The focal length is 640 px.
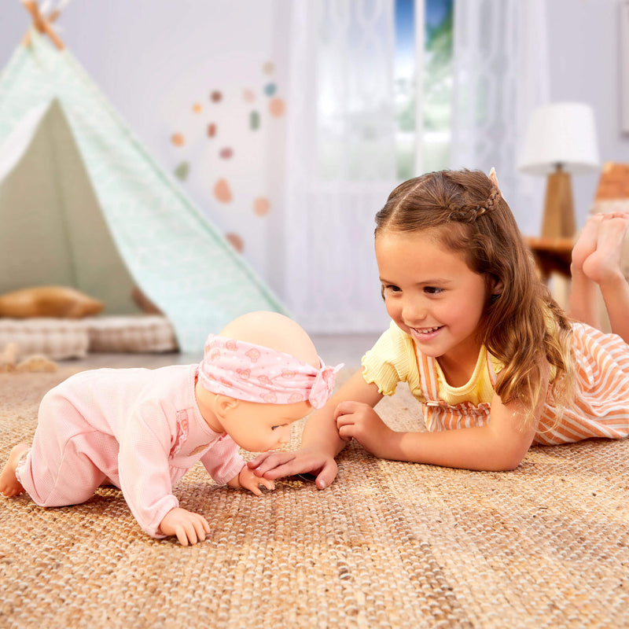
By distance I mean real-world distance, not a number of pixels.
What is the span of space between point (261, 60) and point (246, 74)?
0.33 ft

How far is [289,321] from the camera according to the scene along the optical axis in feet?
2.05

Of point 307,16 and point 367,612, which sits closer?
point 367,612

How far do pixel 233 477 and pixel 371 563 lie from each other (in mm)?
260

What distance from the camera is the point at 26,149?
2.47m

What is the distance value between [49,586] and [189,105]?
302 centimetres

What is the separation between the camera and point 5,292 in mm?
2586

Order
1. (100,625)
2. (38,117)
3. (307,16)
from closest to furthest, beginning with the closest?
(100,625) < (38,117) < (307,16)

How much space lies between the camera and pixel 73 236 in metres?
2.74

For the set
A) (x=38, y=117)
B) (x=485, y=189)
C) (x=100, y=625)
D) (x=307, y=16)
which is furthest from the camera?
(x=307, y=16)

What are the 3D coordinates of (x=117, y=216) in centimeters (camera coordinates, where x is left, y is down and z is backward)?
(73, -36, -239)

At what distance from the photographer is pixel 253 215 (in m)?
3.29

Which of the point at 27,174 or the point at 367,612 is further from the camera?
the point at 27,174

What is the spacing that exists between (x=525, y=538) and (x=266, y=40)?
122 inches

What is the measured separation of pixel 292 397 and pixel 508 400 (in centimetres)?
31

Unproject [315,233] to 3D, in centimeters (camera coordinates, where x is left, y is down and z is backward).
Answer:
(-1, -40, -316)

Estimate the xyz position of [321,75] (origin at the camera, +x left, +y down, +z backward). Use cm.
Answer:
(-3, -115, -308)

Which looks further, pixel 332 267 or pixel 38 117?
pixel 332 267

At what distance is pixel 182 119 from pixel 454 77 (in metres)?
1.34

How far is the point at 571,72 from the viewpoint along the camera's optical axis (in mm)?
3275

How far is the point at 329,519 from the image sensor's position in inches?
25.2

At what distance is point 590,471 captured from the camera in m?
0.81

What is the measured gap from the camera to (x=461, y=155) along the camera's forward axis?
309cm
